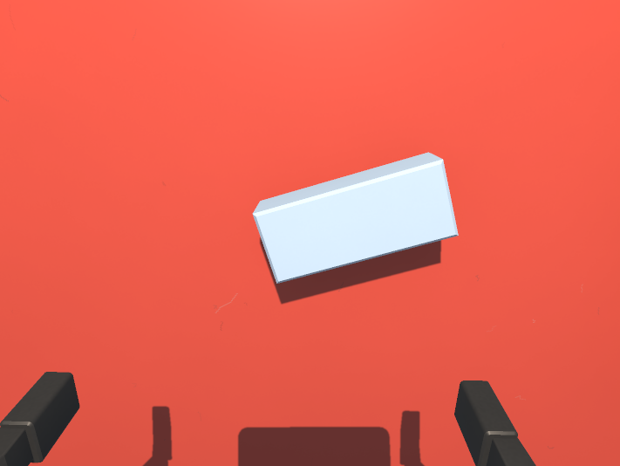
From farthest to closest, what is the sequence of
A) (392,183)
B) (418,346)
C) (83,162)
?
(418,346), (83,162), (392,183)

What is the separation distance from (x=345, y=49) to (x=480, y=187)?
0.07m

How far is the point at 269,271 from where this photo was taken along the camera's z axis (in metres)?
0.18

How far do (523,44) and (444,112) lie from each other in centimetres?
3.4

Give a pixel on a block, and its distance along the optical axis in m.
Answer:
(357,217), 0.146 m

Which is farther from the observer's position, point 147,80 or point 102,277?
point 102,277

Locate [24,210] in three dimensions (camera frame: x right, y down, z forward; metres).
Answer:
(-0.117, -0.009, 0.171)

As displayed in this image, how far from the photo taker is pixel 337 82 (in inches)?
6.04

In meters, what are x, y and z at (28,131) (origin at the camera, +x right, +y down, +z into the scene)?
(-0.109, -0.039, 0.161)

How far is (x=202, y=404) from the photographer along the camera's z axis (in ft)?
0.65

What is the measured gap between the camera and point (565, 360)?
186mm

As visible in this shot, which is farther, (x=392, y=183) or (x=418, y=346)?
(x=418, y=346)

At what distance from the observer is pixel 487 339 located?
18.4cm

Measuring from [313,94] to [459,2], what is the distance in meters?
0.06

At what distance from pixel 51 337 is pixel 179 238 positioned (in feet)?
0.26

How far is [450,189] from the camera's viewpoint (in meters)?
0.16

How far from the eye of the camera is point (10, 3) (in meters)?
0.15

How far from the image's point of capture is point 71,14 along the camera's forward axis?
149 mm
